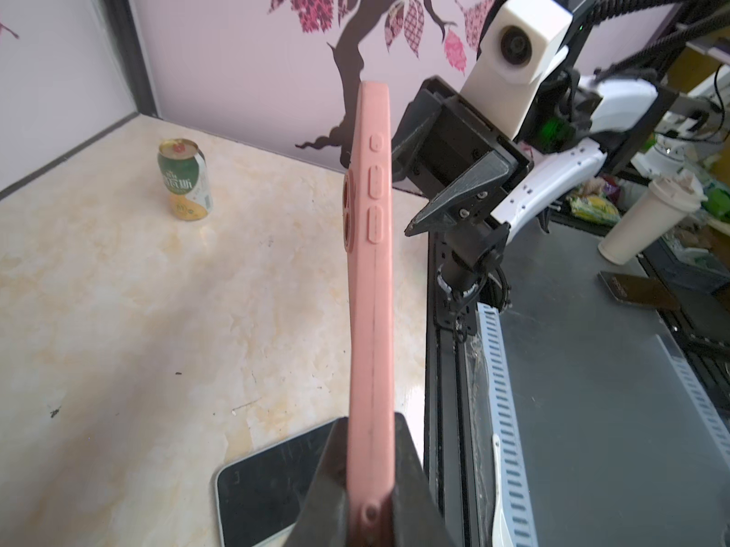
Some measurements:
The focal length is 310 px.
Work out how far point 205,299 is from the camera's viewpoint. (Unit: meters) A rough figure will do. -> 0.45
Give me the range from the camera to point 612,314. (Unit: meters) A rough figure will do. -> 0.61
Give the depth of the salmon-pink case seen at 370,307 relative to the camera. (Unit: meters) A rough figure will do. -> 0.08
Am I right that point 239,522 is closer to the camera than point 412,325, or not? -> Yes.
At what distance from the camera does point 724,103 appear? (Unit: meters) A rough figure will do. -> 0.59
